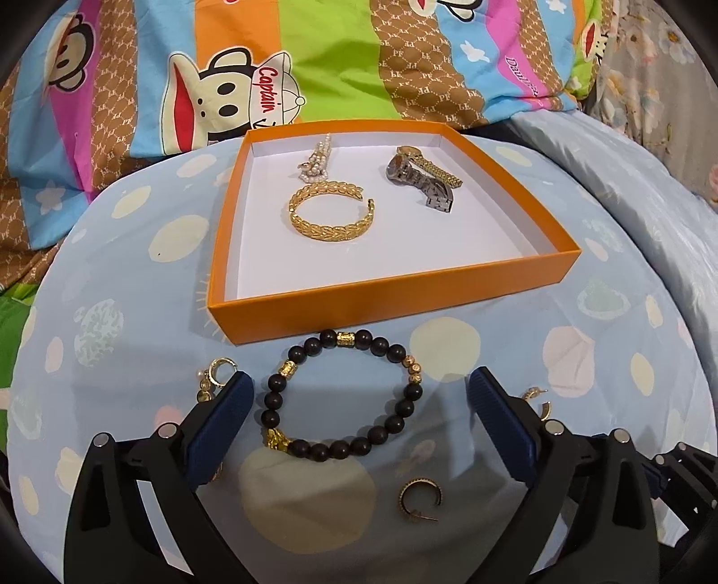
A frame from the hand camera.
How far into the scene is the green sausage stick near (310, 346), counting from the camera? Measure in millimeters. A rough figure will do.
not in this picture

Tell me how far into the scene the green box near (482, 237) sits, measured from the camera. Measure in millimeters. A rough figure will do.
can't see any green box

Let me know the depth of pixel (276, 194). Measure in millimeters. A rough figure will do.
194

Can the camera see the spotted sheet right now? True or false?
true

Where in the image can you see the orange box?
(395, 296)

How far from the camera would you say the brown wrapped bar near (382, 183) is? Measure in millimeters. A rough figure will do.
not in frame

Camera distance of pixel (207, 91)? Measure in millimeters. A rough figure will do.
252

